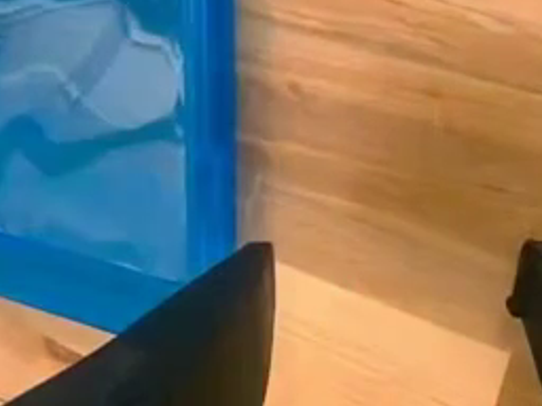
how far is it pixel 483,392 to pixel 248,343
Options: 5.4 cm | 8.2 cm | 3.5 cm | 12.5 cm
5.4 cm

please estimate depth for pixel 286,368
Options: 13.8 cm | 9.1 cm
13.8 cm

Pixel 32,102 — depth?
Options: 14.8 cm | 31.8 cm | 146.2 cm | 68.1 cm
14.8 cm

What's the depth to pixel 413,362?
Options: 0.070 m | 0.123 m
0.123 m

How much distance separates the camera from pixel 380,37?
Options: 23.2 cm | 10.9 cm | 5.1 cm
10.9 cm

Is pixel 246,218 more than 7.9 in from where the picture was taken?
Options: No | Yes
No

